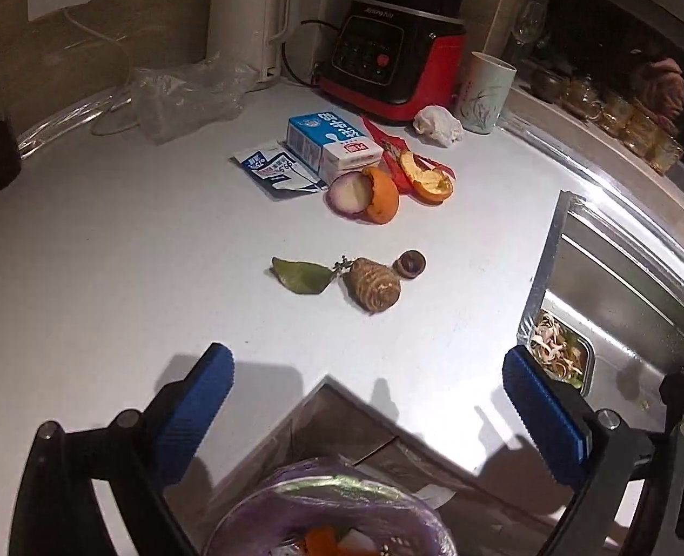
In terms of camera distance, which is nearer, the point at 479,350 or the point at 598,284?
the point at 479,350

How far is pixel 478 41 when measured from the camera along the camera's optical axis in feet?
1.582

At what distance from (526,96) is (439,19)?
25.1cm

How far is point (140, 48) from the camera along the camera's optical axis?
404 millimetres

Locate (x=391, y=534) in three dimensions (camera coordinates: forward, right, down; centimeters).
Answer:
(34.0, 5.7, 34.1)

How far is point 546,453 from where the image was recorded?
0.070m

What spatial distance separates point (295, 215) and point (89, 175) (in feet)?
0.959

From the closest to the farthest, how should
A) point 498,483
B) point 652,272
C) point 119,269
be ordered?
1. point 498,483
2. point 119,269
3. point 652,272

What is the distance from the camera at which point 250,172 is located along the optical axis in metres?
0.355

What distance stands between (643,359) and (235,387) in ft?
2.516

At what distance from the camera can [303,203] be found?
1.091 feet

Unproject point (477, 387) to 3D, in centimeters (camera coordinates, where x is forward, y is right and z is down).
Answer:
(22.9, 10.1, 8.5)

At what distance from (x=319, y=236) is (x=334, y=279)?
0.051m

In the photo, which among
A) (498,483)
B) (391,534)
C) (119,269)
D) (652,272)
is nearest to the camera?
(498,483)

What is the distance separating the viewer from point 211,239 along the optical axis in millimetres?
286

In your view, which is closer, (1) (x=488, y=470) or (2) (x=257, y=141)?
(1) (x=488, y=470)

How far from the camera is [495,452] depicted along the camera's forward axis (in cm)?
19.7

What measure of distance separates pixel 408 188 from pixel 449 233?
2.79 inches

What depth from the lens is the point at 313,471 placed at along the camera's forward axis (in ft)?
1.021

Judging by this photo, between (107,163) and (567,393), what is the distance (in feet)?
1.621

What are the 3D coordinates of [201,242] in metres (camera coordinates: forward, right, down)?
(0.283, -0.128, -0.030)

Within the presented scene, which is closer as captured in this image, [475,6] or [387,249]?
[387,249]

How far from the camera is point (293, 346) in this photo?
235mm
